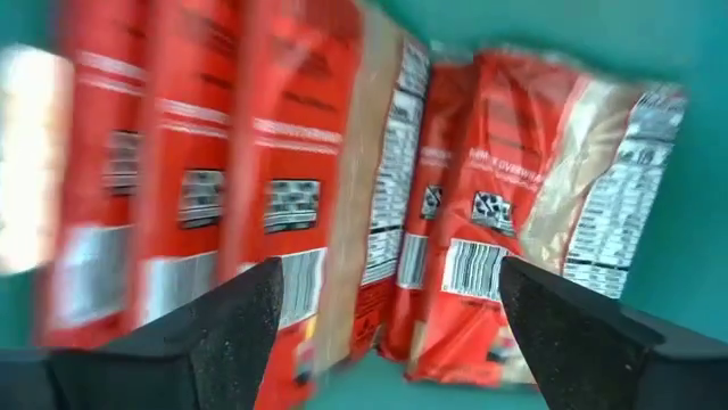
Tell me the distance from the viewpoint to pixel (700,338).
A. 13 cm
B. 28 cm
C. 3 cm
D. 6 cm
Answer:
D
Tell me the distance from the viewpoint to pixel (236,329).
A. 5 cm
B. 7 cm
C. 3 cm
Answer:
B
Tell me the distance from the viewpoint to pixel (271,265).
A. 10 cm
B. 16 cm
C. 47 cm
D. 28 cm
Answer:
A
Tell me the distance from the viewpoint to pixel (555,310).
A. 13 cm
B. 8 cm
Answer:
B
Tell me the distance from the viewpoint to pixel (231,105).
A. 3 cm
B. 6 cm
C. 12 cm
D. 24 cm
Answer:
C
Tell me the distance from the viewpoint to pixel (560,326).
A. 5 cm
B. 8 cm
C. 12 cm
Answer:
B
